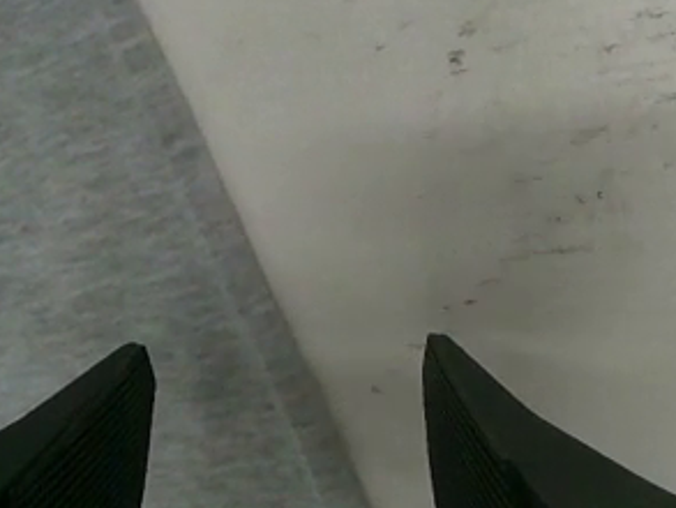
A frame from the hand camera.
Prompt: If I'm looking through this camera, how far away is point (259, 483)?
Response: 17.7 cm

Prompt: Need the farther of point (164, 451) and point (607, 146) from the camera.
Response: point (164, 451)

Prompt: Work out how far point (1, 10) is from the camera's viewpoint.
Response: 17.4 cm

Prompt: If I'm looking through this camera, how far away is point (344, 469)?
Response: 16.9 cm

